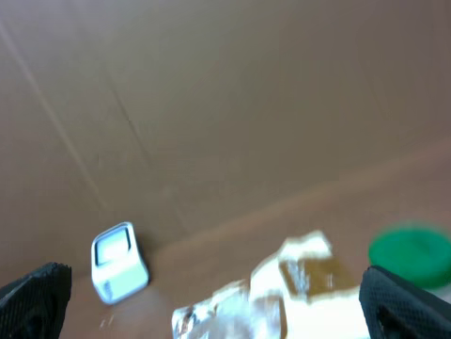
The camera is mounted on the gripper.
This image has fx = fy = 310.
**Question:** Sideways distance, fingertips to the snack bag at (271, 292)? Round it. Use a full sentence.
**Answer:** Measured sideways from the fingers, the position of the snack bag at (271, 292) is 5 cm right.

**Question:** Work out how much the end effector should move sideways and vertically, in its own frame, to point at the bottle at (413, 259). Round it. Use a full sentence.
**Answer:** In gripper coordinates, pointing the fingers straight at the bottle at (413, 259) calls for a shift of 16 cm right and 10 cm down.

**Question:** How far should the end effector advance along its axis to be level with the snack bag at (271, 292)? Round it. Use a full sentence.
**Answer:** In the pointing direction, the distance still to close between the jaws and the snack bag at (271, 292) is 16 cm.

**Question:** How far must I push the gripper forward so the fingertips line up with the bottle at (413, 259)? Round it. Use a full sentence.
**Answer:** Moving straight along its axis, the tool tip reaches the level of the bottle at (413, 259) after 12 cm.

